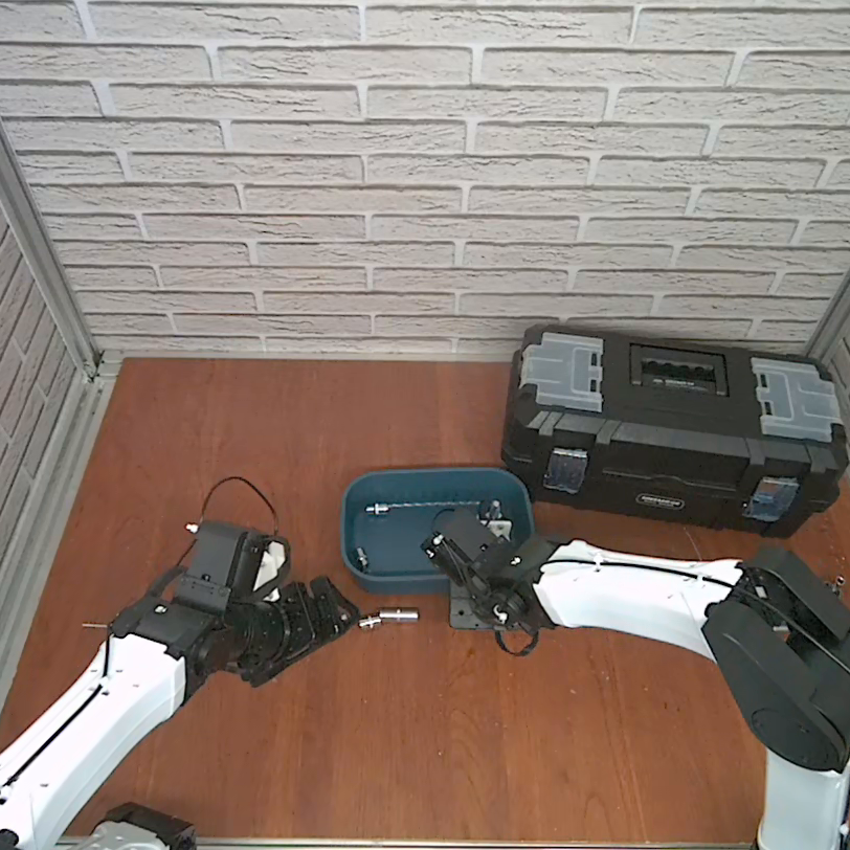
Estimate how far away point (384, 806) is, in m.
0.818
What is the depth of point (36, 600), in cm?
96.7
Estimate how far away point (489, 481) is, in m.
1.005
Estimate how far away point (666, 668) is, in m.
0.912
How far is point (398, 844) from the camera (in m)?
0.803
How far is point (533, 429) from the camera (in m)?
0.930
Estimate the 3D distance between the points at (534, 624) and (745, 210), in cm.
70.5
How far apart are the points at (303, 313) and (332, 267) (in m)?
0.102
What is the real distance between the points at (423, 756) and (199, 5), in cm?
87.8
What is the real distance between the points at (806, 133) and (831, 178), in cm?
8.5
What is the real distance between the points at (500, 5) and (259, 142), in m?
0.342
